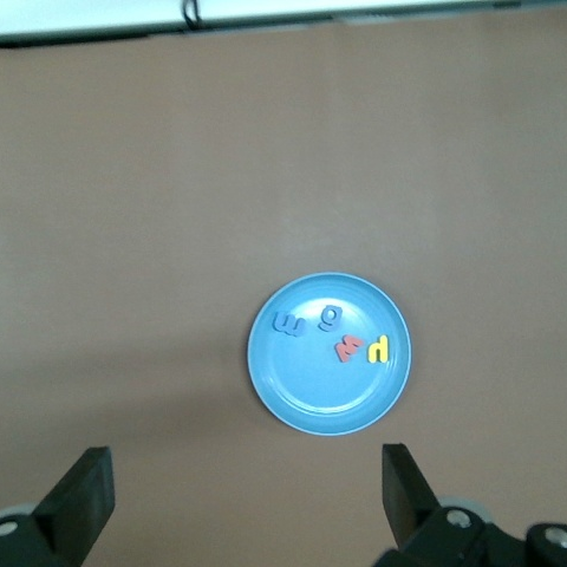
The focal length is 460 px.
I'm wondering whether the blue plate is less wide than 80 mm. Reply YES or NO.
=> NO
